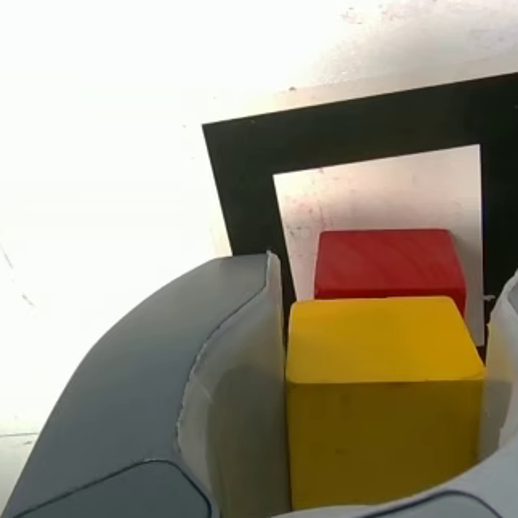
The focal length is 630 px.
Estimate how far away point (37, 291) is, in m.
0.220
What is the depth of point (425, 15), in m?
0.165
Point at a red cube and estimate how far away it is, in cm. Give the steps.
Pixel: (368, 262)
Endpoints: (318, 257), (462, 273)
Apparent size = √((462 - 318)² + (273 - 257)²) = 145 px
True size ≈ 4.0 cm
Depth = focal length × true size / apparent size = 630 × 4.0 / 145 = 17.4 cm
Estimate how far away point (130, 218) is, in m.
0.203
